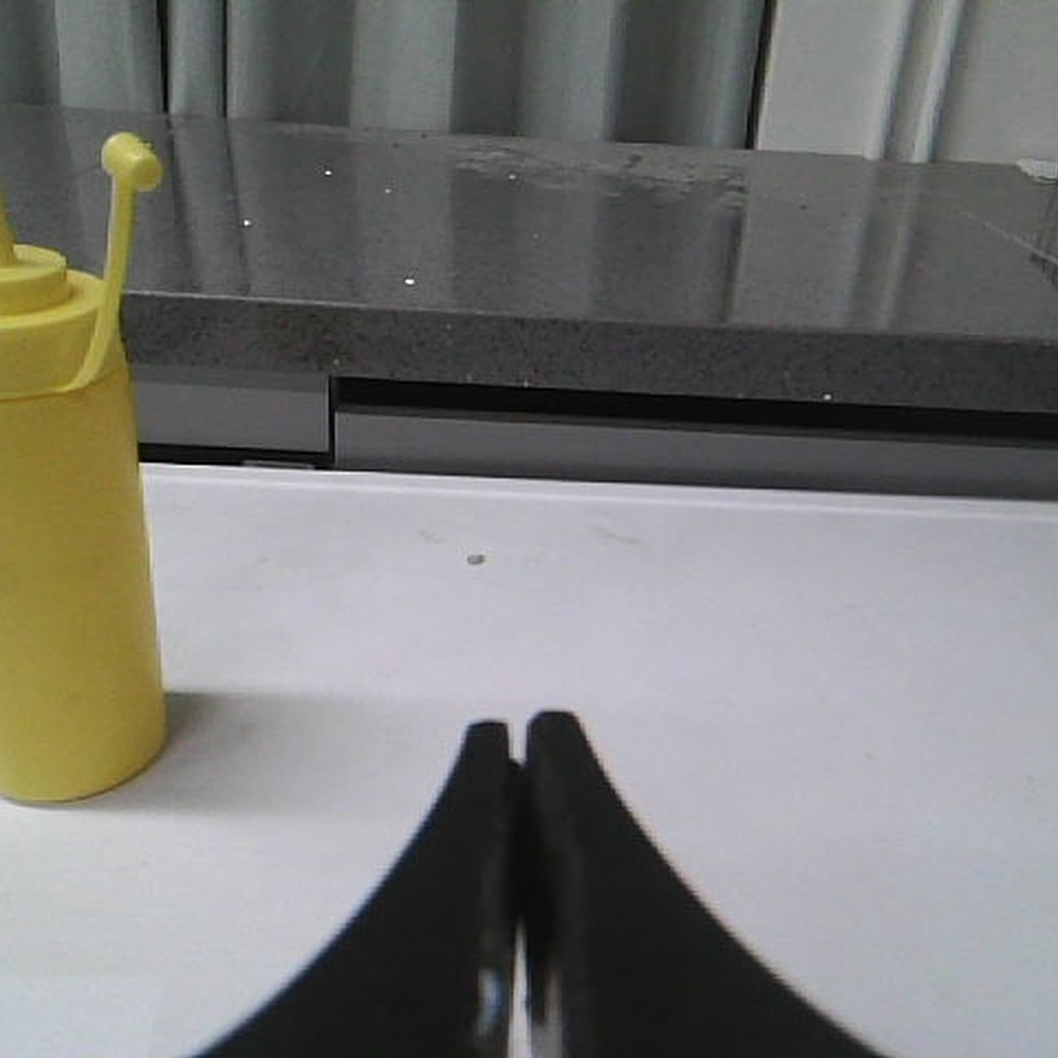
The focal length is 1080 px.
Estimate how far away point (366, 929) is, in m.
0.075
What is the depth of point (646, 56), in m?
1.086
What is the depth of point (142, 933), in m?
0.316
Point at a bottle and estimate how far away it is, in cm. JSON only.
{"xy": [9, 375], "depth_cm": 29.6}
